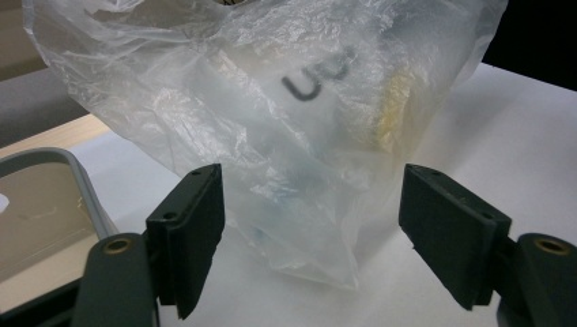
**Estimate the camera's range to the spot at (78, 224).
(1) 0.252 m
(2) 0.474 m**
(1) 0.252 m

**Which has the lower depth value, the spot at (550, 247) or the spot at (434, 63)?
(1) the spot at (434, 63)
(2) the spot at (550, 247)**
(2) the spot at (550, 247)

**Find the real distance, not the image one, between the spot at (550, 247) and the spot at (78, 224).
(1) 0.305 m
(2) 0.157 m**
(1) 0.305 m

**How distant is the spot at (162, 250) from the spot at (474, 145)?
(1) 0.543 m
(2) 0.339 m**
(2) 0.339 m

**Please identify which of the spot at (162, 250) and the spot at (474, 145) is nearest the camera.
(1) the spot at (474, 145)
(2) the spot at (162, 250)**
(2) the spot at (162, 250)

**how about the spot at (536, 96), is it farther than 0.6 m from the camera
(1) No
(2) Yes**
(1) No

